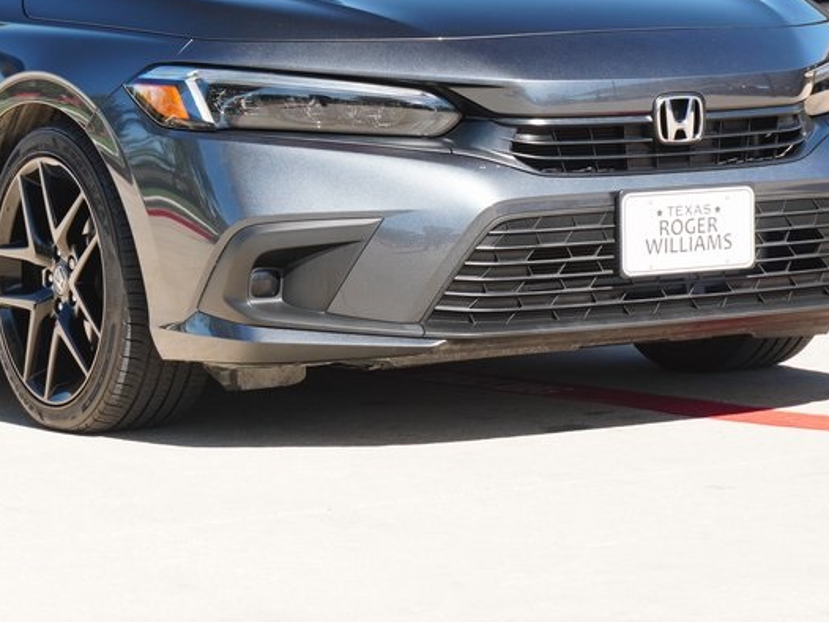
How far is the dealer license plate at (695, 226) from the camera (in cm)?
607.3
